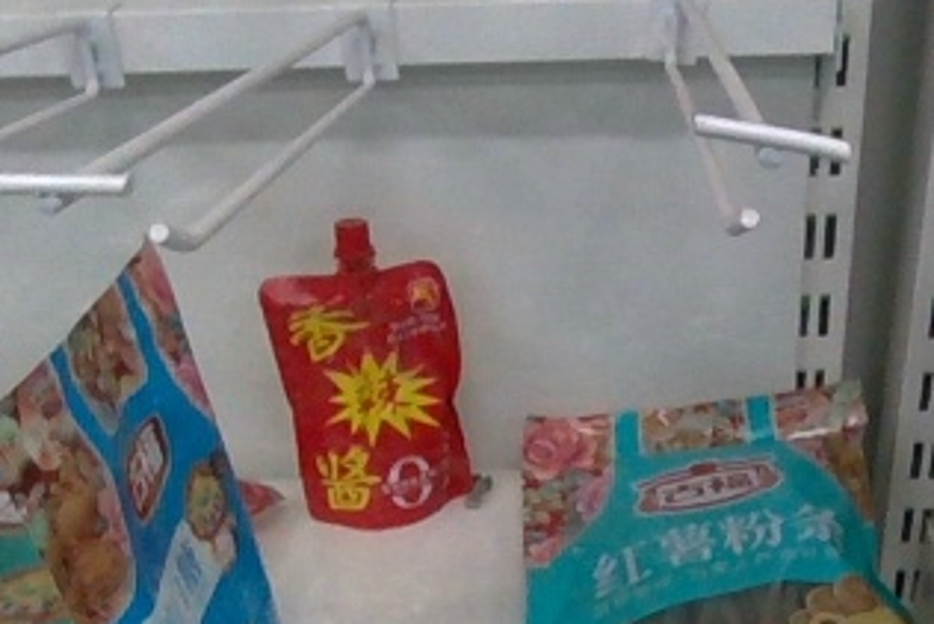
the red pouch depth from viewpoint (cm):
62.6
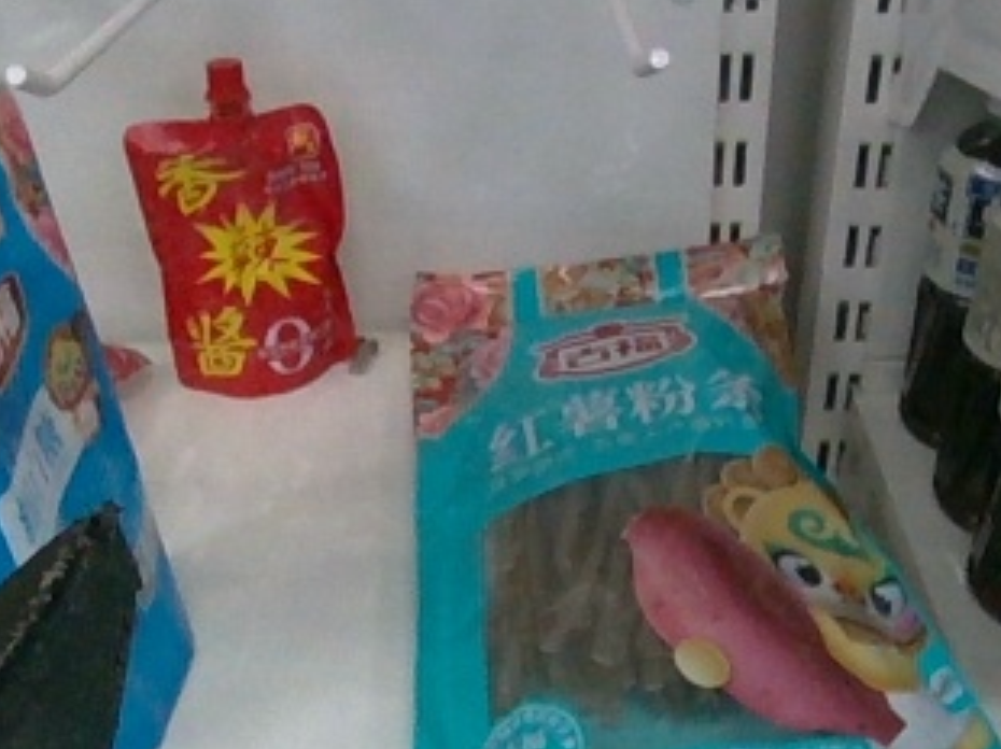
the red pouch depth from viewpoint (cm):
63.5
